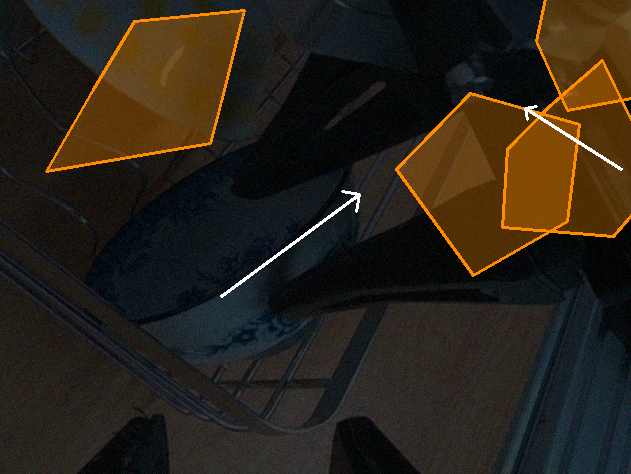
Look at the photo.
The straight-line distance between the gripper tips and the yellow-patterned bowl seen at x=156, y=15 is 16.4 centimeters.
